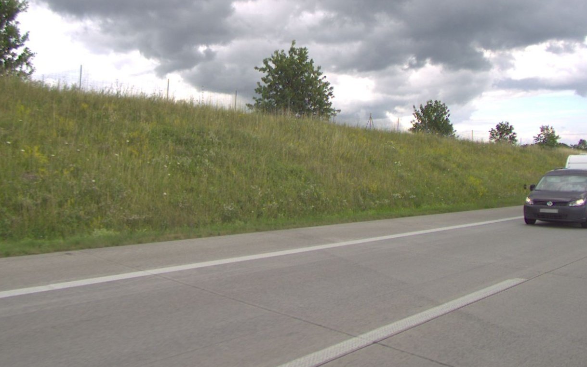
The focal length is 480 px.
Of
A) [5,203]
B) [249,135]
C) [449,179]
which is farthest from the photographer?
[449,179]

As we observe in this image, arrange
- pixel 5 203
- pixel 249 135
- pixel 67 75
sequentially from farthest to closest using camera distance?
pixel 249 135, pixel 67 75, pixel 5 203

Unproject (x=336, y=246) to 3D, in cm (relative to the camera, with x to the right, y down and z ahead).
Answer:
(87, 126, 1017)

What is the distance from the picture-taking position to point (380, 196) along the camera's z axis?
24.5 metres

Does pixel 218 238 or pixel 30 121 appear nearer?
pixel 218 238

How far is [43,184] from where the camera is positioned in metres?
13.4

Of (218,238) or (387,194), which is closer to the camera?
(218,238)

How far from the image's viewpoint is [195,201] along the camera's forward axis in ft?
54.3

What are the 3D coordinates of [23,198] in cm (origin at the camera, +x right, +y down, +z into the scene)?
(-700, 39, 1177)

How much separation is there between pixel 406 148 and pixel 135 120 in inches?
863

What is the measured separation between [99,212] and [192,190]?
4186 millimetres

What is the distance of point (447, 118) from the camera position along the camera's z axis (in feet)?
196

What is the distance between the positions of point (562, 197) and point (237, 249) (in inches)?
433

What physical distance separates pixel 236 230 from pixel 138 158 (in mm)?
7509

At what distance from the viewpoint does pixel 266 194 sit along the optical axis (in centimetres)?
1903

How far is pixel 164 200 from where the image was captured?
15.5 meters

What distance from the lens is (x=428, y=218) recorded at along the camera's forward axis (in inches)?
671

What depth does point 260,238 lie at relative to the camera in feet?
36.1

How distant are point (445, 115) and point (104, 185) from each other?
5045cm

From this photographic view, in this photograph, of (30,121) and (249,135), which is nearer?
(30,121)

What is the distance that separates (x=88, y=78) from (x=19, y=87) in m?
3.40

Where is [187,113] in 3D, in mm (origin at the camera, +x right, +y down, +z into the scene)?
(-5563, -3517, 24485)

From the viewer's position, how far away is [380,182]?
2524 cm
